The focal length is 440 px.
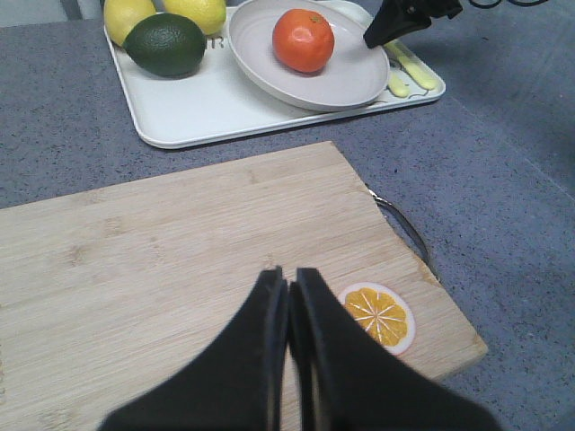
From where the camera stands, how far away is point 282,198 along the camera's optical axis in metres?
0.387

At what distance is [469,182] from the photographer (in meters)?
0.455

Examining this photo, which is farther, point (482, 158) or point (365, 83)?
point (365, 83)

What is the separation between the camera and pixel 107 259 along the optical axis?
325 millimetres

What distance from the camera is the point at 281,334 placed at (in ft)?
0.327

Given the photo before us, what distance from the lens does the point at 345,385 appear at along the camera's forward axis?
68 mm

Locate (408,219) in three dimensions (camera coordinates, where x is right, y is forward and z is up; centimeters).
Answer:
(10.8, 39.8, -2.2)

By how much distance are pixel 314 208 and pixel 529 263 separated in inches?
7.71

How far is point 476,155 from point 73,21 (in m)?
0.526

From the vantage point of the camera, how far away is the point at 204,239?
348 millimetres

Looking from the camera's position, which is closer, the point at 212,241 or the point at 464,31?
the point at 212,241

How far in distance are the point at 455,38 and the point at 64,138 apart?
0.568 metres

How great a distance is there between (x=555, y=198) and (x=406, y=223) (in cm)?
17.4

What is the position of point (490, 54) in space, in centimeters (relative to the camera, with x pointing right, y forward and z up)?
(29.9, 65.7, 20.9)

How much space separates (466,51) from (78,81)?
0.529 m

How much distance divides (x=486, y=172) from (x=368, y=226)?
176mm

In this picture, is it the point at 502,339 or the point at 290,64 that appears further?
the point at 290,64

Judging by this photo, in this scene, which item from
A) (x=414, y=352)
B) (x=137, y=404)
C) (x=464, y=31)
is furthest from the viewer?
(x=464, y=31)

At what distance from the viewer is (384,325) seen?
31.0 cm

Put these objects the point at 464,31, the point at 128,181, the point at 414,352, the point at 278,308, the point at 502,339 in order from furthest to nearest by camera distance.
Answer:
the point at 464,31 → the point at 128,181 → the point at 502,339 → the point at 414,352 → the point at 278,308

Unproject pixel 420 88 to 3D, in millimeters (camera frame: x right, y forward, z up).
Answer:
(167, 562, 136)

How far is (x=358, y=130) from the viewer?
0.493 metres

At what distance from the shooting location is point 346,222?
14.85 inches
